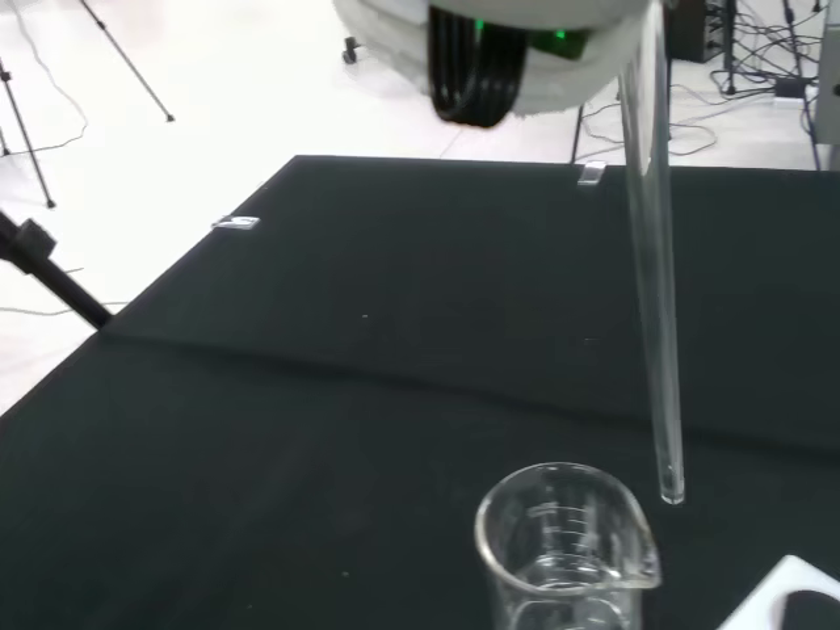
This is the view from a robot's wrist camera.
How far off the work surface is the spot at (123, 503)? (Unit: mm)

0 millimeters

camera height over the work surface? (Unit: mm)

371 millimeters

